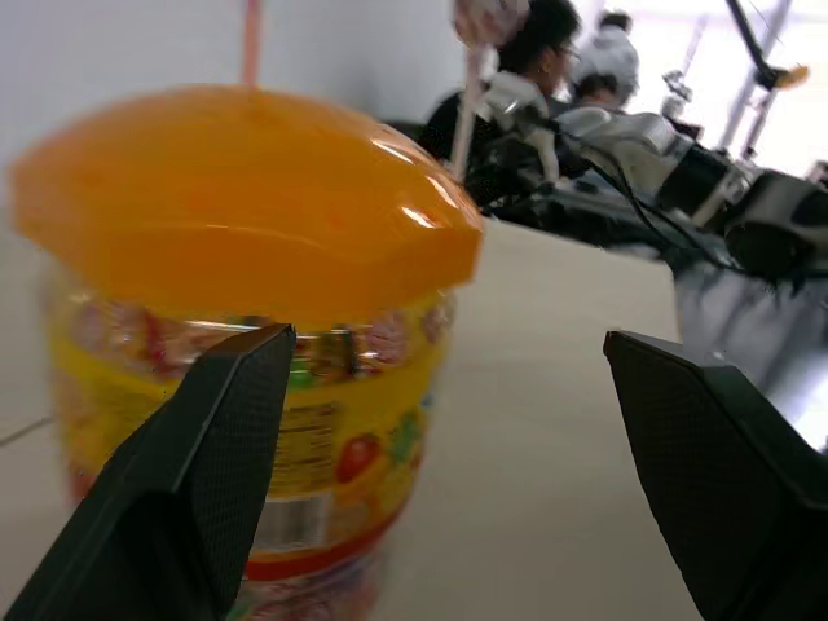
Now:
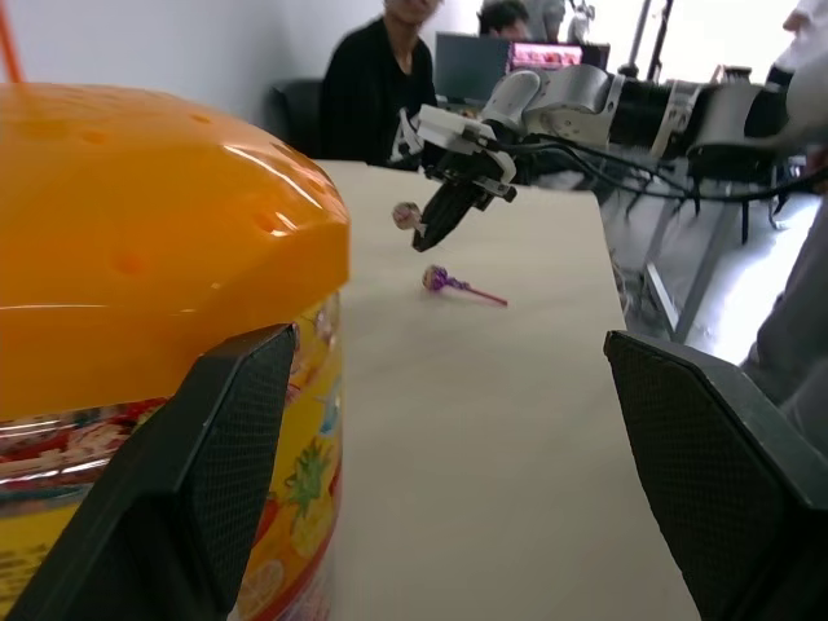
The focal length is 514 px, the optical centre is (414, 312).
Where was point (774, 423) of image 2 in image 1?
on the gripper
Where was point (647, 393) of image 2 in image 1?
on the gripper
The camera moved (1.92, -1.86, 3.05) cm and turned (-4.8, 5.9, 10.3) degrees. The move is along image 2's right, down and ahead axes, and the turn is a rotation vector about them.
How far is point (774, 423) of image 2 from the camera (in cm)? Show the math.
Same point in image 1: it moves with the camera, so can't triangulate
Depth ≈ 6.4 cm
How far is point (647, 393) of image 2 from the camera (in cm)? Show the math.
Same point in image 1: it moves with the camera, so can't triangulate
Depth ≈ 8.7 cm
